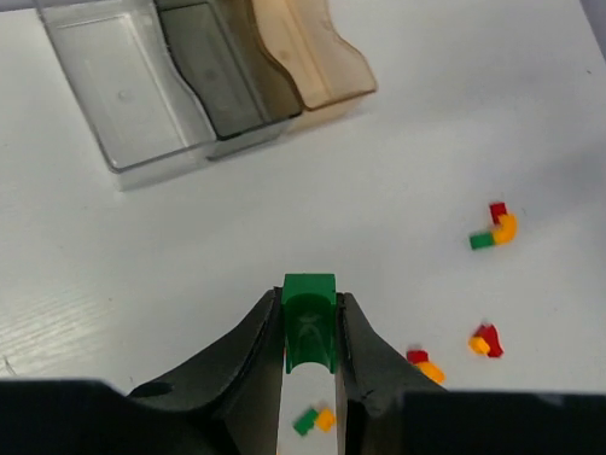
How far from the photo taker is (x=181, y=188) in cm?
41.8

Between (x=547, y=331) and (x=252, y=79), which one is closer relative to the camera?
(x=252, y=79)

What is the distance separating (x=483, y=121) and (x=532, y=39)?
6.48 inches

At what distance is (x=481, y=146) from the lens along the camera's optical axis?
549 millimetres

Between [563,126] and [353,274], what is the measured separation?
1.232 ft

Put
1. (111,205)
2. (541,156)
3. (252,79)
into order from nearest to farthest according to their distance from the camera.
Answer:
(111,205) < (252,79) < (541,156)

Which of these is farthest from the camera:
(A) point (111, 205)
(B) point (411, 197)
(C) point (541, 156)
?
(C) point (541, 156)

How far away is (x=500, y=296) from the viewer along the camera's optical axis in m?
0.517

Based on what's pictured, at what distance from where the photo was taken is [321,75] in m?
0.489

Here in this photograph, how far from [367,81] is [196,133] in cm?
16.3

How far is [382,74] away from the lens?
0.518 metres

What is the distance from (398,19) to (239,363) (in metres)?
0.540

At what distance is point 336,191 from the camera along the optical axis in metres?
0.470

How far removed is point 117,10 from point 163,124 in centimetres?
10.7

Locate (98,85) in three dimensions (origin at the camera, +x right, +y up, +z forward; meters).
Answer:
(-0.173, 0.120, 0.411)

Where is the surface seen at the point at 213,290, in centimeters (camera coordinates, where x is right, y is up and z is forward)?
(-7.7, -5.4, 41.1)

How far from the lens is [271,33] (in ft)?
1.569

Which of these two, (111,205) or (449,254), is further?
(449,254)

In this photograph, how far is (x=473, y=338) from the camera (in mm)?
488

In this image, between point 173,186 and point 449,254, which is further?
point 449,254

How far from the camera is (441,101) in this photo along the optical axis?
541 millimetres

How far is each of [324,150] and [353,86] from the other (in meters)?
0.067

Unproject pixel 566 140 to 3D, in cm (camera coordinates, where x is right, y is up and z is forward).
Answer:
(34.7, 11.5, 60.3)
